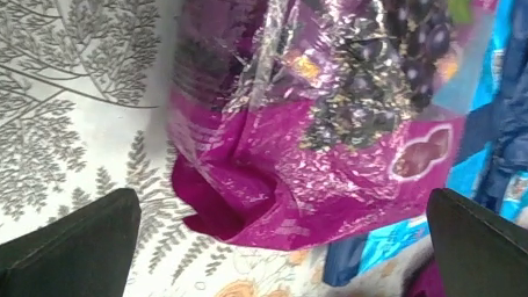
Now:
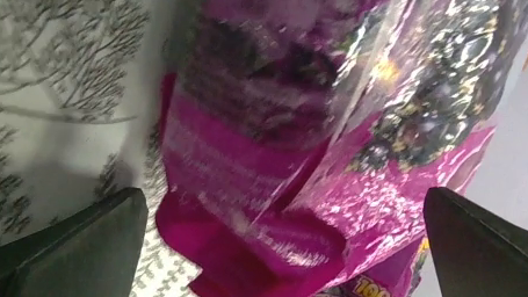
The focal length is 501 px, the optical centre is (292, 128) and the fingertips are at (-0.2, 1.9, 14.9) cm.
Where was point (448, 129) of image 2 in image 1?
[377, 117]
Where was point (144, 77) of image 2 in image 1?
[161, 79]
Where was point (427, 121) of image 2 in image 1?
[357, 108]
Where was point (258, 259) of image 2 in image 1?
[221, 202]
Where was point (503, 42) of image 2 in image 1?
[402, 46]
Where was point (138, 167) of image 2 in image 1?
[162, 144]
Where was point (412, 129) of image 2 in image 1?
[348, 115]
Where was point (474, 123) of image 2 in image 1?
[404, 113]
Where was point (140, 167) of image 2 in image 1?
[164, 144]
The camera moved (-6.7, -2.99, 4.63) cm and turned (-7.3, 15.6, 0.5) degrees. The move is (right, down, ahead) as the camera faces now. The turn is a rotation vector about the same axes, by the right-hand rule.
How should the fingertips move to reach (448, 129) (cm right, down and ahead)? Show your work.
Same point in image 1: (377, 117)
Lens distortion: small
Without the rotation = (377, 117) rotated by (7.3, -15.6, -0.5) degrees = (239, 52)
Shift in x = 239 - 448 = -209 px
Pixels from centre = 239 - 292 = -53 px
Depth = (focal length * move right - pixels from centre * move ahead) / shift = (501 * (-6.7) - (-53) * 4.63) / (-209) = (-3356.7 - (-245.39)) / (-209) = -3111.31 / (-209) = 14.9 cm
Right of the camera = (x - centre x) * depth / focal length = (448 - 292) * 14.9 / 501 = 4.6 cm
Down from the camera = (y - centre y) * depth / focal length = (129 - 128) * 14.9 / 501 = 0.0 cm
Offset = (right, down, depth) - fingertips = (4.6, 0.0, 14.9) - (-0.2, 1.9, 14.9) = (4.8, -1.9, 0.0) cm
Is that point where the fingertips would close? maybe
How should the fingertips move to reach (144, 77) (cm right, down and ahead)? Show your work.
Same point in image 1: (161, 79)
Lens distortion: small
Without the rotation = (161, 79) rotated by (7.3, -15.6, -0.5) degrees = (-6, 5)
Shift in x = -6 - 144 = -150 px
Pixels from centre = -6 - 292 = -298 px
Depth = (focal length * move right - pixels from centre * move ahead) / shift = (501 * (-6.7) - (-298) * 4.63) / (-150) = (-3356.7 - (-1379.74)) / (-150) = -1976.96 / (-150) = 13.2 cm
Right of the camera = (x - centre x) * depth / focal length = (144 - 292) * 13.2 / 501 = -3.9 cm
Down from the camera = (y - centre y) * depth / focal length = (77 - 128) * 13.2 / 501 = -1.3 cm
Offset = (right, down, depth) - fingertips = (-3.9, -1.3, 13.2) - (-0.2, 1.9, 14.9) = (-3.7, -3.2, -1.7) cm
Is that point where the fingertips would close? no
